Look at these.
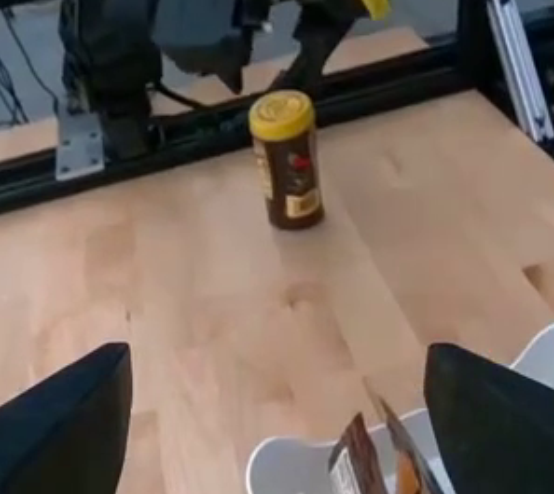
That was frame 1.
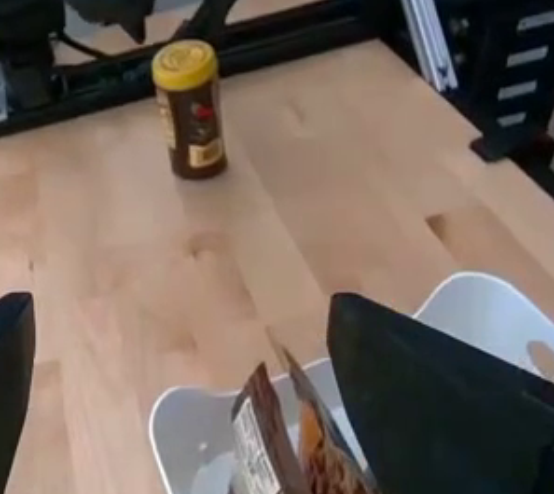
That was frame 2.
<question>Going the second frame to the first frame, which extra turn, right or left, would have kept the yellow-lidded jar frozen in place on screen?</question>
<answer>Right.</answer>
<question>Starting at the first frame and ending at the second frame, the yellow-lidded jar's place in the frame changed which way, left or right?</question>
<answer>Left.</answer>
